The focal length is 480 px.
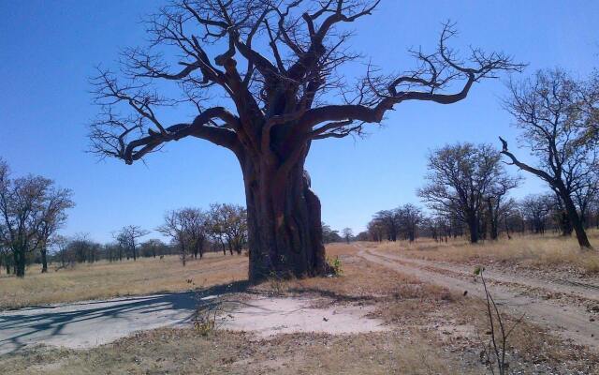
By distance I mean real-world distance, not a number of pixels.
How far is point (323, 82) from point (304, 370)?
11.1 metres

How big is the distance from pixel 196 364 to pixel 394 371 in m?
2.39

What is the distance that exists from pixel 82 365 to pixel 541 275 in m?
13.4

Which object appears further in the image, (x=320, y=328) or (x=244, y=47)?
(x=244, y=47)

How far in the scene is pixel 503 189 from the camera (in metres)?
44.5

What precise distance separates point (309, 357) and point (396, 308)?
11.4ft

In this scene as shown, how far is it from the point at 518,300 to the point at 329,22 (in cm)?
1032

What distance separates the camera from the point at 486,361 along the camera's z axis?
5.11 m

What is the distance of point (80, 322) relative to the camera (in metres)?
9.18

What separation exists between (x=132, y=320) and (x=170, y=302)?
8.25 feet

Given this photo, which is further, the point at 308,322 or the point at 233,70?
the point at 233,70

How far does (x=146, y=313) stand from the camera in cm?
984

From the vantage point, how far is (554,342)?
5.84 metres

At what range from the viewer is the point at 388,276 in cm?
1683

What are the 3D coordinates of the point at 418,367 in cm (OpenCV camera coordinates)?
(124, 188, 498)

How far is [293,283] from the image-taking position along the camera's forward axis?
536 inches

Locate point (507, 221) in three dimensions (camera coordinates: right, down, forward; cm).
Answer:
(3093, 507, 7094)

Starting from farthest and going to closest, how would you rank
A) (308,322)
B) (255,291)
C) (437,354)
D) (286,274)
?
(286,274) → (255,291) → (308,322) → (437,354)

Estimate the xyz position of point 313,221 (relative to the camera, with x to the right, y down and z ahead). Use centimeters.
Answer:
(49, 124, 1739)

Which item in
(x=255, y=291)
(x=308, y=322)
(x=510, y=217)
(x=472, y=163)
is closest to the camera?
(x=308, y=322)

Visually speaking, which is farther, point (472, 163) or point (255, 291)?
point (472, 163)

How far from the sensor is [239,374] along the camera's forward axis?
536 cm

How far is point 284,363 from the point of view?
5672mm
